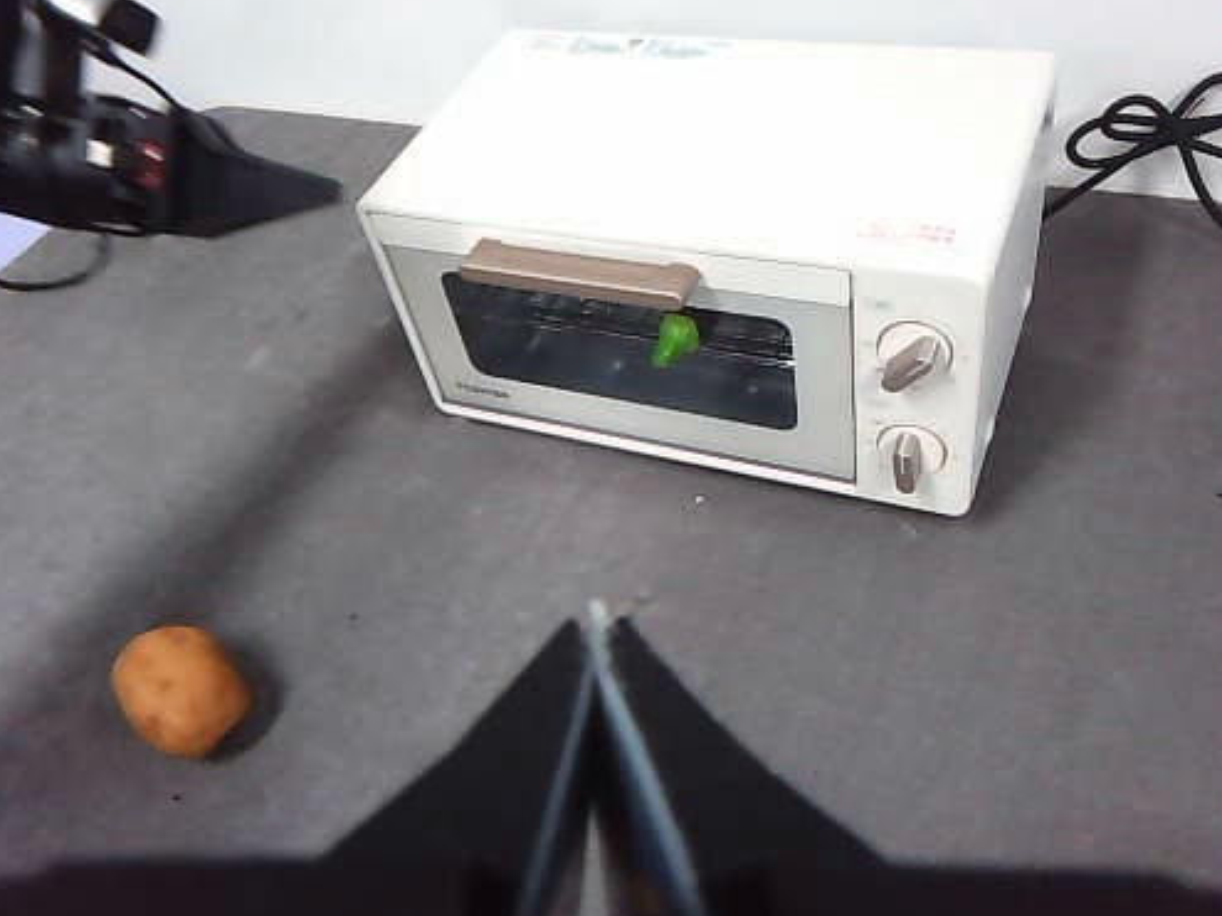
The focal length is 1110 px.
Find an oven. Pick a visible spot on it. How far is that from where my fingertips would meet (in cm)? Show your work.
Where the fingertips would meet: at (599, 646), depth ≈ 13.4 cm
Oven: at (781, 137), depth ≈ 63.0 cm
Forward = object depth - fingertip depth = 63.0 - 13.4 = 49.6 cm
Right of the fingertips ≈ 10.2 cm
Down from the fingertips ≈ -19.3 cm
Straight-line distance = sqrt(forward^2 + right^2 + down^2) = sqrt(49.6^2 + 10.2^2 + (-19.3)^2) = 54.2 cm
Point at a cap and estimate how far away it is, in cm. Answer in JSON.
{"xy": [670, 339], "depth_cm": 63.6}
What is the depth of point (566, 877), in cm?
10.9
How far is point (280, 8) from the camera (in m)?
1.080
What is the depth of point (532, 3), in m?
0.959
